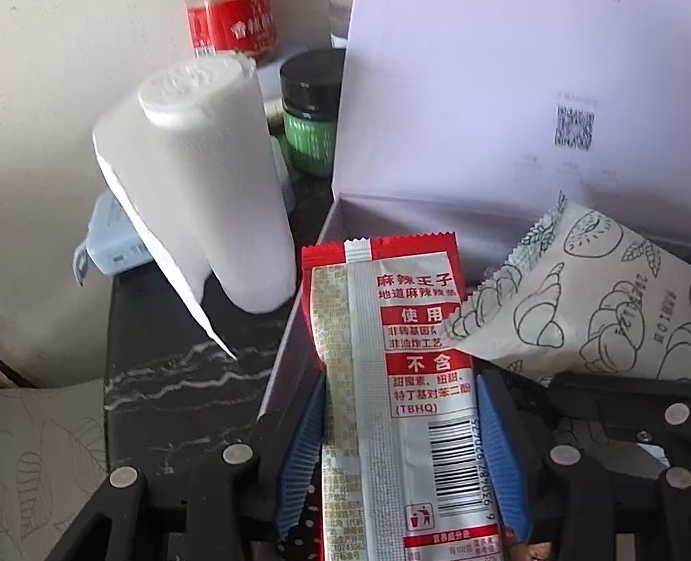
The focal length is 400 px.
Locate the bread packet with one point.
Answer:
(603,299)

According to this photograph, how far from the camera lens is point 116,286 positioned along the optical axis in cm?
25.4

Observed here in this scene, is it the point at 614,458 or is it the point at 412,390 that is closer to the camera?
the point at 412,390

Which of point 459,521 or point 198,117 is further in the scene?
point 198,117

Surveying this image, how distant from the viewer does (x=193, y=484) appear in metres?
0.071

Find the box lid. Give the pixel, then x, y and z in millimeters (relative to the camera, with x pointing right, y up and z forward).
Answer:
[538, 46], at (87, 111, 148)

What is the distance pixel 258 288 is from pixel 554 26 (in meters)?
0.204

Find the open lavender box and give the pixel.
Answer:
(302,325)

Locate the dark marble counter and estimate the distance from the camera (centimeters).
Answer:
(179, 370), 21.1 centimeters

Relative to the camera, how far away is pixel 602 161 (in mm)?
156

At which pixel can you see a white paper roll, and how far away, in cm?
(212, 189), 15.4 cm

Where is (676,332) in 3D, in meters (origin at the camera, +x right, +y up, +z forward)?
(0.096, -0.016, 0.087)

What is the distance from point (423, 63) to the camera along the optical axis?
16.5cm

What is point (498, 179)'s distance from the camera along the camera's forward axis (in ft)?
0.567

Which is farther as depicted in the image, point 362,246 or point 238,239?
point 238,239

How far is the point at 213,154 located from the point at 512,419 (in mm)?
137

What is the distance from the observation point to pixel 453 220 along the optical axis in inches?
7.38

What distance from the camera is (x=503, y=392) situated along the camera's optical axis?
10.1 cm

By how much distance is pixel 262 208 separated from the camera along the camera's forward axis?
0.183 m

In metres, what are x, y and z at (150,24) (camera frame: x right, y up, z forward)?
(-0.186, 0.225, 0.275)

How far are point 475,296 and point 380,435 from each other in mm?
53

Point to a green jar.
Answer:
(309, 117)

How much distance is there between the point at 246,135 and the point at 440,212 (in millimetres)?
97
